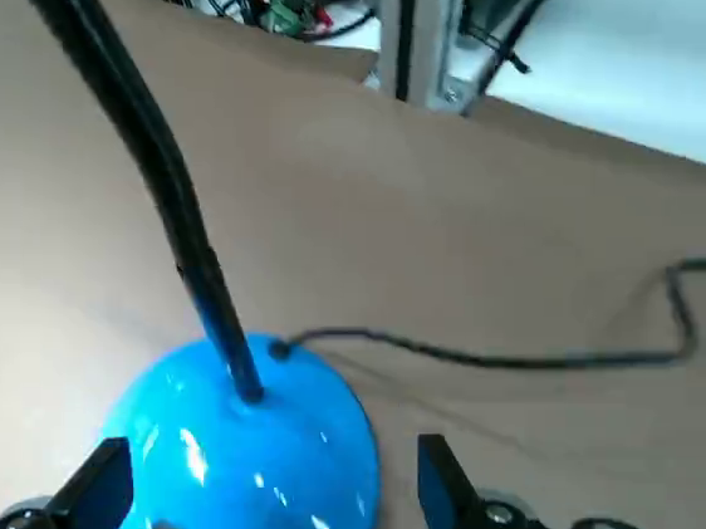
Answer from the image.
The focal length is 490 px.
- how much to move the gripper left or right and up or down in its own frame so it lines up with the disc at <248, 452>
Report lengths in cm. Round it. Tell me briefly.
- It's 2 centimetres to the left and 4 centimetres down.
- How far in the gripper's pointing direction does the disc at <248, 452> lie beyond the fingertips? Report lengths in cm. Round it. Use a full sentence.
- The forward offset of the disc at <248, 452> from the gripper's fingertips along the gripper's pointing direction is 6 centimetres.
